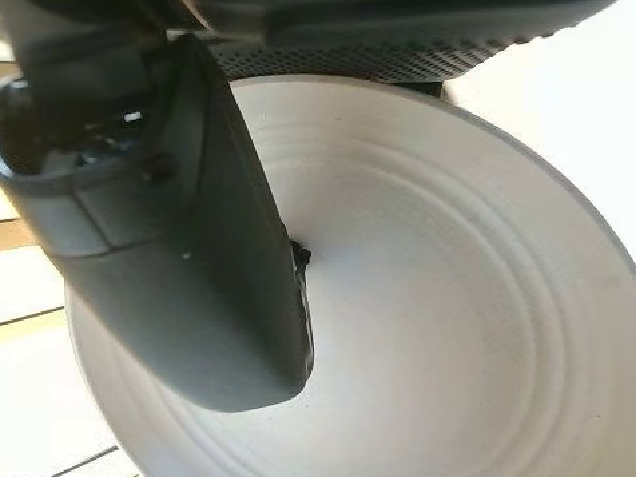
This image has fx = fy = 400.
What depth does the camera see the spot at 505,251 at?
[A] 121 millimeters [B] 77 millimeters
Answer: A
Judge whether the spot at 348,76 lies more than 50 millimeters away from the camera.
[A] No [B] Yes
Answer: B
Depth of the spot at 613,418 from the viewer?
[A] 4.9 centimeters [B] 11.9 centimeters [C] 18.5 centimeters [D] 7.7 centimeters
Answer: B
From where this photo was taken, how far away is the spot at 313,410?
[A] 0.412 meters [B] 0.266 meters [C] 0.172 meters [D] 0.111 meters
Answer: C
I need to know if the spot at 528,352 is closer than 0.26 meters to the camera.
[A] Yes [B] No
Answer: A
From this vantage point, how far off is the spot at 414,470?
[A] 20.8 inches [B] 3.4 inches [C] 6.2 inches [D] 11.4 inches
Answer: C
